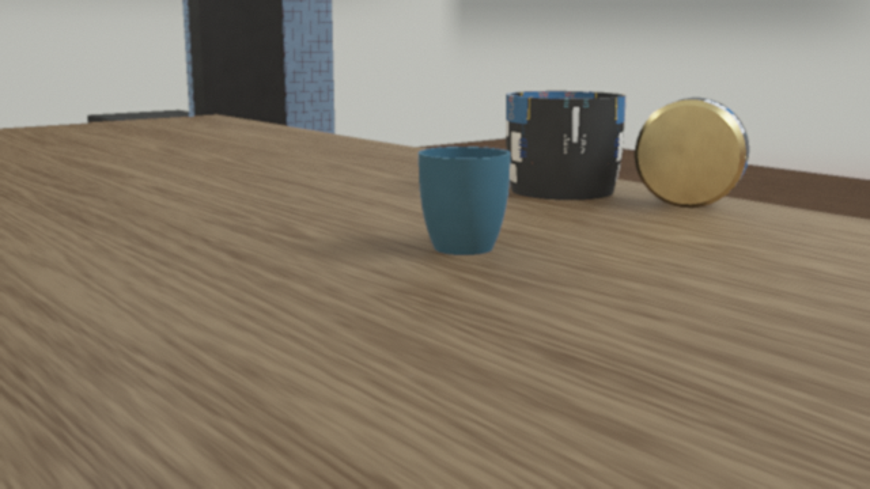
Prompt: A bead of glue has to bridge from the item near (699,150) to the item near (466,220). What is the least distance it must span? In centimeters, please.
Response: 17.8 centimetres.

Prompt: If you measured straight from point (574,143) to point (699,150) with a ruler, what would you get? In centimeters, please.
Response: 9.8 centimetres.

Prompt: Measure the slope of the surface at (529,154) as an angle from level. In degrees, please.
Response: 86 degrees.

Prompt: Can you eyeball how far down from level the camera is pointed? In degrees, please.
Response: 13 degrees.

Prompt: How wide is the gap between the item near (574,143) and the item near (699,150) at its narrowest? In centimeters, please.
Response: 1.9 centimetres.

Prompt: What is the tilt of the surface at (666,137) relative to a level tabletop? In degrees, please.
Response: 90 degrees.

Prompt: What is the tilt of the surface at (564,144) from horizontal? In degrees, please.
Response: 87 degrees.

